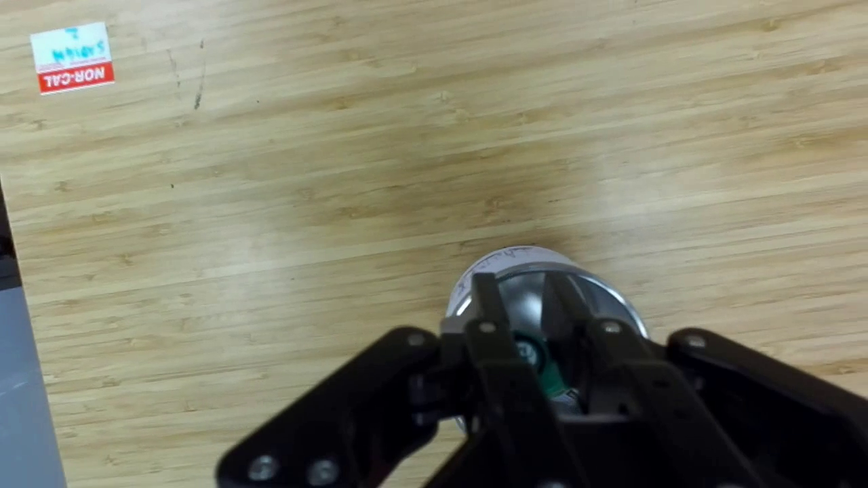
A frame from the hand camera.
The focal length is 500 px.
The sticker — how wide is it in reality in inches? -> 1.9 in
